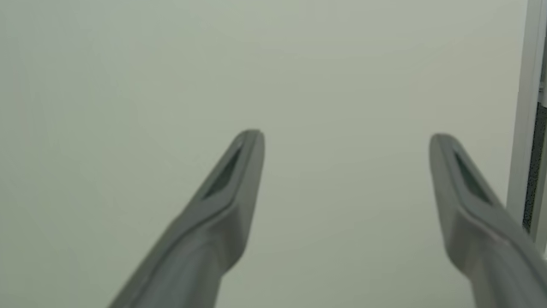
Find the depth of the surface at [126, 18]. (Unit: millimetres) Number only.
637
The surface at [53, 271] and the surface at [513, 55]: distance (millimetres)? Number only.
842
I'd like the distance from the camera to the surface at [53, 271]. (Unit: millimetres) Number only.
822
